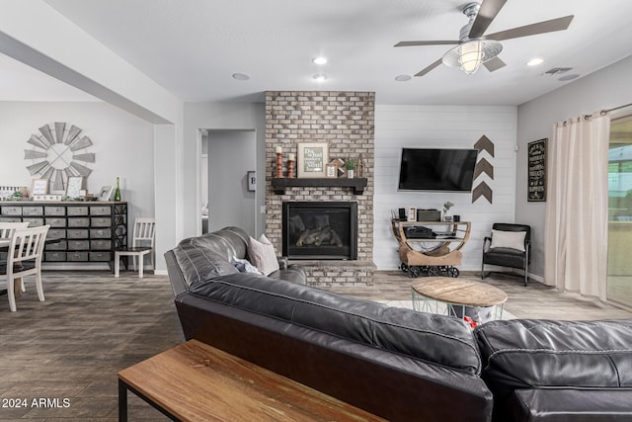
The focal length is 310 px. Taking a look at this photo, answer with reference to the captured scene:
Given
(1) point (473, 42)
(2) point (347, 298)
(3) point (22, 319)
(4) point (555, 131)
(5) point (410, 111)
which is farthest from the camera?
(5) point (410, 111)

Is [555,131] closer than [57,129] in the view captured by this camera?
Yes

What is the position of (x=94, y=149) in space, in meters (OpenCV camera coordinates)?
(-3.78, -1.04, 5.27)

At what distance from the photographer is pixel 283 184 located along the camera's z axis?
448 cm

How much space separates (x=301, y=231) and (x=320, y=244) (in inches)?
13.5

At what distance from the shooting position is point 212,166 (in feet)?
19.9

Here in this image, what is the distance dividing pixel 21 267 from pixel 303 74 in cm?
392

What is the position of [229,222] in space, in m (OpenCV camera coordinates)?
(-1.68, 0.23, 6.00)

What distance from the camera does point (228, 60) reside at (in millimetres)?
3484

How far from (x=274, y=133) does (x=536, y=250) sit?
4.37 meters

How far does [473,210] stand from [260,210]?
3572mm

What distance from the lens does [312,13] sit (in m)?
2.57

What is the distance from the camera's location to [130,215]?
535 cm

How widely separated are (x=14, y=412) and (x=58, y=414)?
0.91 ft

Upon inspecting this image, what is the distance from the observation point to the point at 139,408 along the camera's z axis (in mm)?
1794

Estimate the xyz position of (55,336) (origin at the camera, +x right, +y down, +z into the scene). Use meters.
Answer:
(-2.28, 1.10, 2.71)

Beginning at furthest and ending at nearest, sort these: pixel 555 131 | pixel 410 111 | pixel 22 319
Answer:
pixel 410 111
pixel 555 131
pixel 22 319

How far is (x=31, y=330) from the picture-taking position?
2.83 metres

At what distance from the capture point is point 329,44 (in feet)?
10.2

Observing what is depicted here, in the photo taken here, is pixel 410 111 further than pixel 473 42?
Yes

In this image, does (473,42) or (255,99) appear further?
(255,99)

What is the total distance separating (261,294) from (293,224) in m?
3.48

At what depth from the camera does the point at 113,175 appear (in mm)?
5309
